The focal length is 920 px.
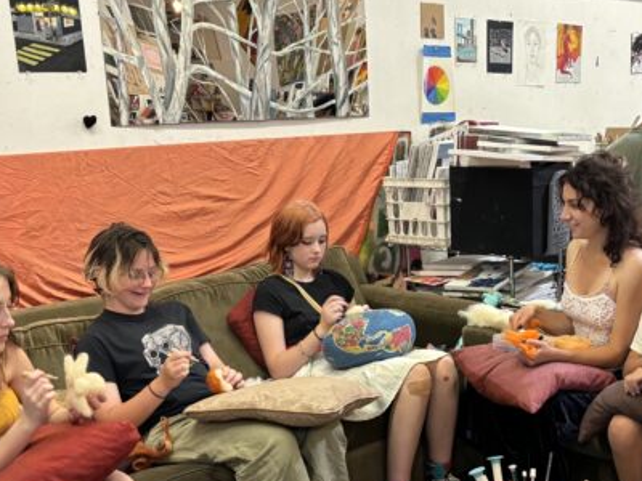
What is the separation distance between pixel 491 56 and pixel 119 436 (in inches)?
117

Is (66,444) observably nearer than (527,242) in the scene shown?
Yes

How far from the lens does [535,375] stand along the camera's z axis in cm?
265

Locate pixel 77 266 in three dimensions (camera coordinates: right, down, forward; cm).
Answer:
(-78, 9, 311)

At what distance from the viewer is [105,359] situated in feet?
8.37

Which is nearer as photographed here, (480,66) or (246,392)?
(246,392)

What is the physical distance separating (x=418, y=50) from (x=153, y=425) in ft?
7.27

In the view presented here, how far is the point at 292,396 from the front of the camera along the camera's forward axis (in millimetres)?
2466

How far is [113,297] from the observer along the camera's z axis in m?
2.65

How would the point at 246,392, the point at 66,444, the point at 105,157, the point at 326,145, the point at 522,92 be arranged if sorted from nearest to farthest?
1. the point at 66,444
2. the point at 246,392
3. the point at 105,157
4. the point at 326,145
5. the point at 522,92

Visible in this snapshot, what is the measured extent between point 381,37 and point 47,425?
2.31 metres

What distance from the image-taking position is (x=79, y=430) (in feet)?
6.94

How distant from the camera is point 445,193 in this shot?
367 centimetres

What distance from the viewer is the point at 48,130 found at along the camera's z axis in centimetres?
309

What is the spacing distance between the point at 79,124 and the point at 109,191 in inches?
9.2

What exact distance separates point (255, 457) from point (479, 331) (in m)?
0.98

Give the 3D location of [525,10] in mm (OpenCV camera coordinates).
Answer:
(1016, -1139, 4576)

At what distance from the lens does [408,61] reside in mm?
4067

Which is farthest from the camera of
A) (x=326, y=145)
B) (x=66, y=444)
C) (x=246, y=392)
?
(x=326, y=145)

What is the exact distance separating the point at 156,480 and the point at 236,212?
141 centimetres

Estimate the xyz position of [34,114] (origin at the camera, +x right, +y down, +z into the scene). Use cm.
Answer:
(-89, -39, 306)

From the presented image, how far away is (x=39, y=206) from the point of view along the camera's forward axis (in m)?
3.05

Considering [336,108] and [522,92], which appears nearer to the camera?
[336,108]
